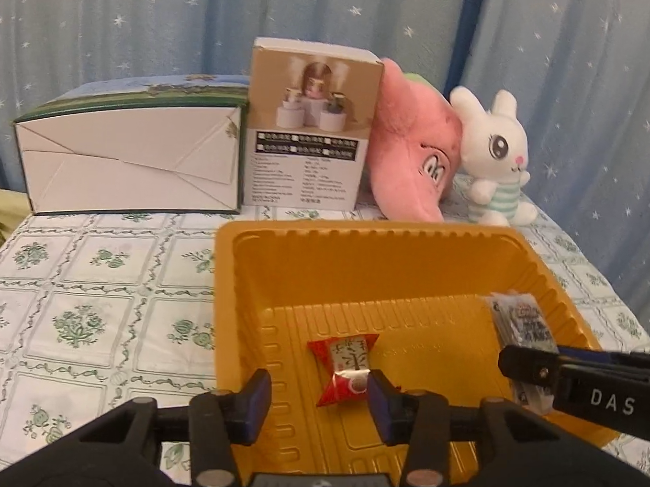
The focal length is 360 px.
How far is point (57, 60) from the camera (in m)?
0.532
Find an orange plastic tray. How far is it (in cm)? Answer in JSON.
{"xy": [291, 282], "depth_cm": 27.3}
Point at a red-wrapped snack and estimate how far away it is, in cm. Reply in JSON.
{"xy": [344, 356], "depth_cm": 22.3}
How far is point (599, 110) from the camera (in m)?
0.502
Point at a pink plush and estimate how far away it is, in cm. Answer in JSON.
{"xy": [414, 153], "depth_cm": 38.3}
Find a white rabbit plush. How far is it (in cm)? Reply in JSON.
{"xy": [493, 142], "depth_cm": 35.5}
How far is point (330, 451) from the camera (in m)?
0.206
